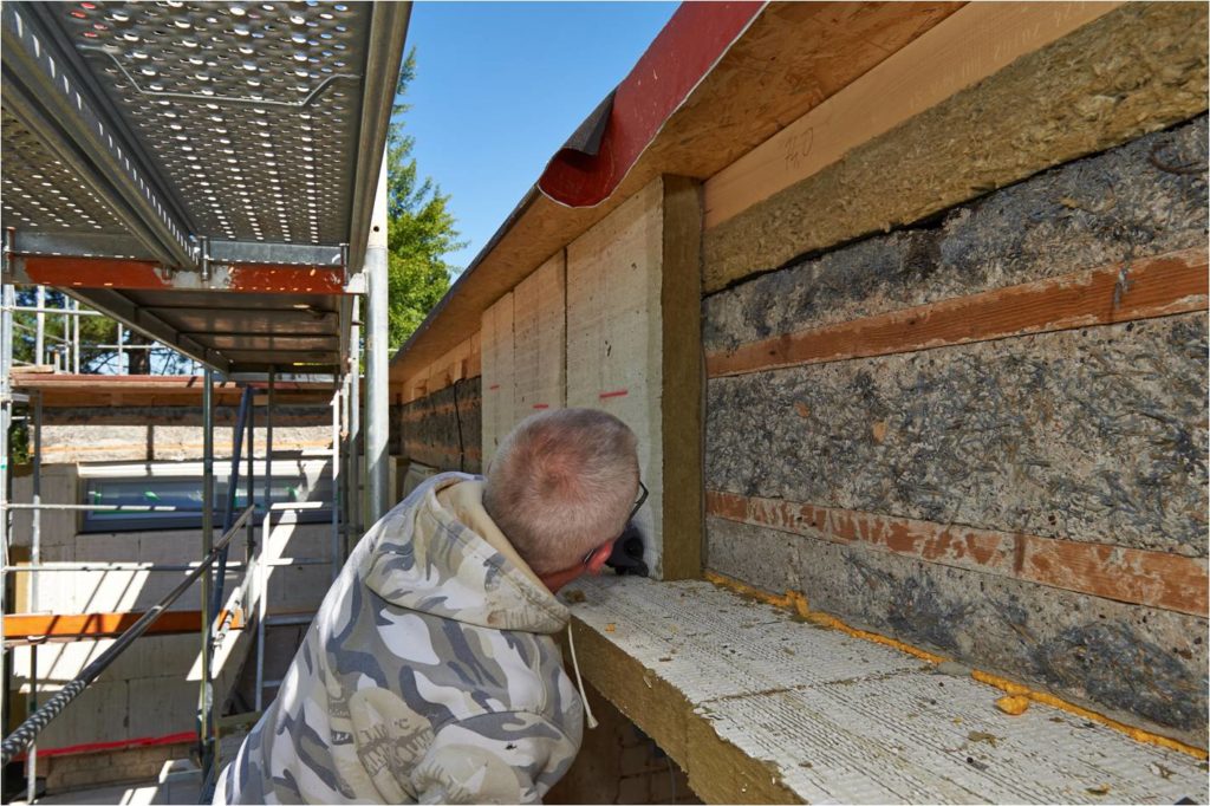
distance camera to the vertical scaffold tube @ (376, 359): 231.9 cm
